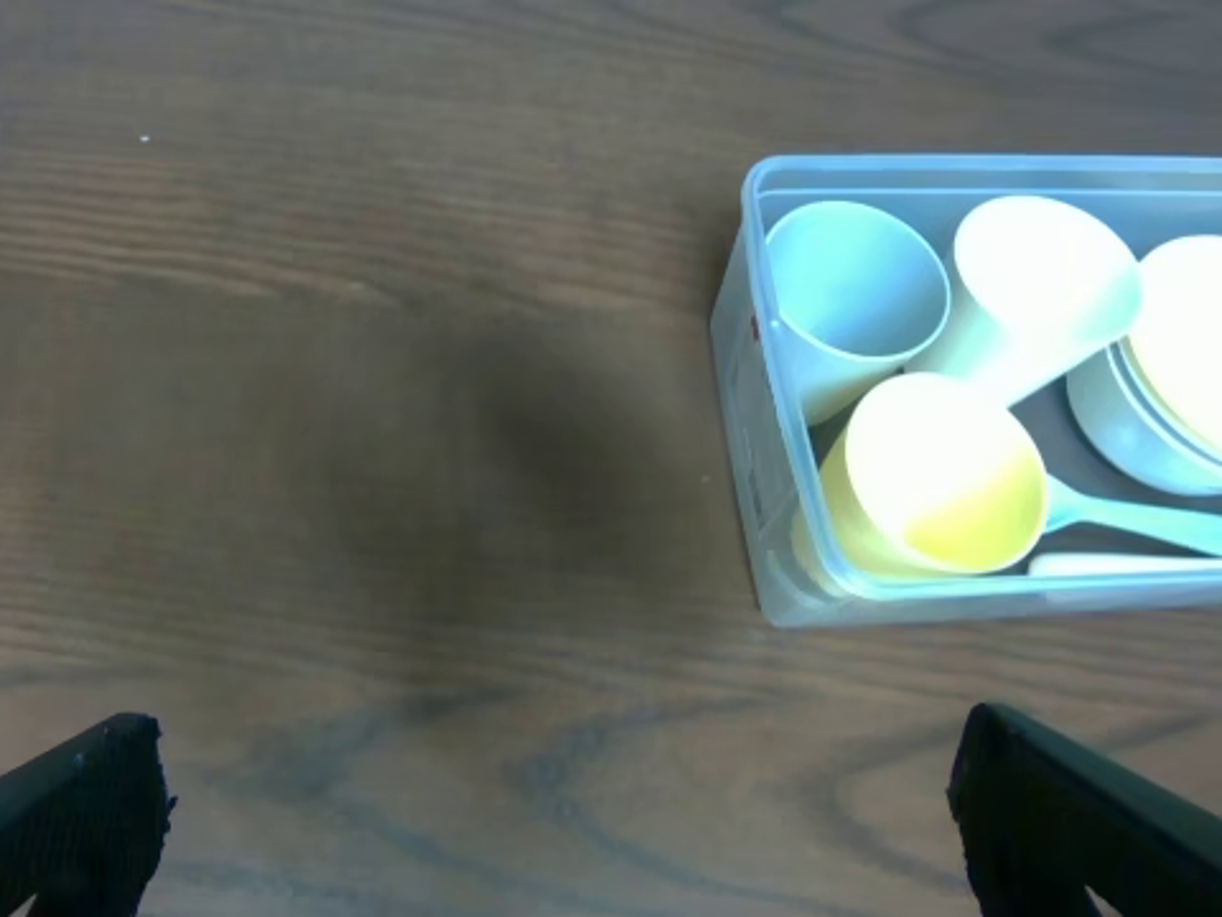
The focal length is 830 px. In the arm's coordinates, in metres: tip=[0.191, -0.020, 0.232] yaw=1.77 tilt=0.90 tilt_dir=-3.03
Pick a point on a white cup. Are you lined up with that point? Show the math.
White cup: at (1050, 284)
Spot straight below the gripper: (470, 818)
Offset right in the picture: about 0.225 m
Offset up in the picture: about 0.199 m
Picture right, in the arm's axes = (cos(yaw), sin(yaw)) = (cos(1.77), sin(1.77)) = (-0.198, 0.980)
Picture up, in the arm's axes = (-sin(yaw), cos(yaw)) = (-0.980, -0.198)
Move = offset right * picture right + offset up * picture up = 0.225 * (-0.198, 0.980) + 0.199 * (-0.980, -0.198) = (-0.240, 0.181) m
New position = tip + move = (0.191, -0.020) + (-0.240, 0.181) = (-0.049, 0.161) m
Distance to move = sqrt((-0.240)^2 + 0.181^2) = 0.301 m
Lined up (within 0.02 m)? 0.301 >= 0.02, so no
